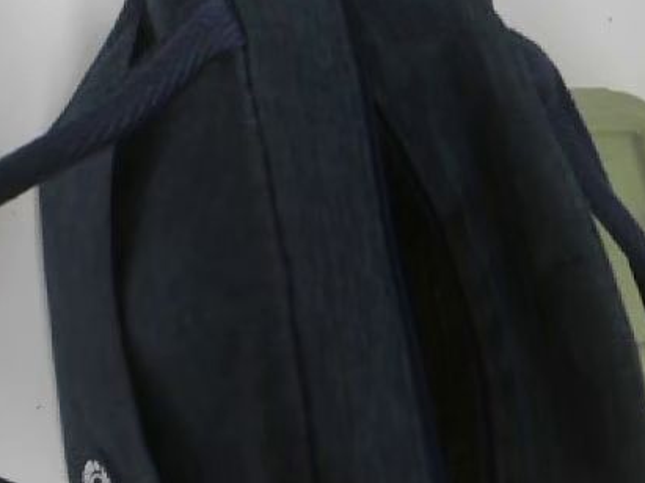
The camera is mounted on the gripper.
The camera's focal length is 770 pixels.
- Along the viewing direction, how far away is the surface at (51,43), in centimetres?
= 36.6
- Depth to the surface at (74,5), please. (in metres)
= 0.375
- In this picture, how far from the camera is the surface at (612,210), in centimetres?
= 23.5
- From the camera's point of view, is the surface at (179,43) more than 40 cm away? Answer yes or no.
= No.
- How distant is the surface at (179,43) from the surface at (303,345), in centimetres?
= 6.9
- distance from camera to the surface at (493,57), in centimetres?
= 18.7
